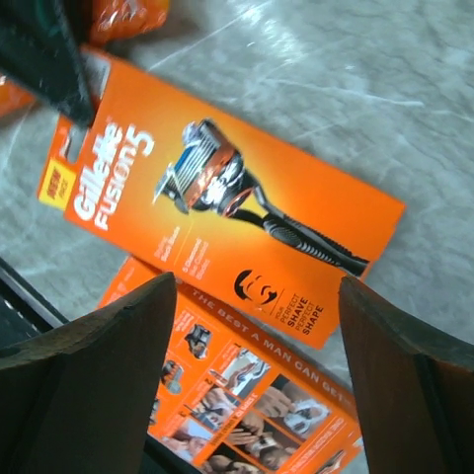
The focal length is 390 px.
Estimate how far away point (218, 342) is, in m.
0.236
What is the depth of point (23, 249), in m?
0.270
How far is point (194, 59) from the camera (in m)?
0.227
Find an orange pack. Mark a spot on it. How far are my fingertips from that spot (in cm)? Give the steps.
Where the fingertips would meet: at (254, 283), depth ≈ 14.9 cm
Orange pack: at (211, 199), depth ≈ 22.0 cm
Ahead = object depth − fingertip depth = 22.0 − 14.9 = 7.1 cm
Right of the fingertips ≈ -2.7 cm
Down from the fingertips ≈ -3.8 cm
Distance = √(ahead² + right² + down²) = √(7.1² + (-2.7)² + (-3.8)²) = 8.5 cm
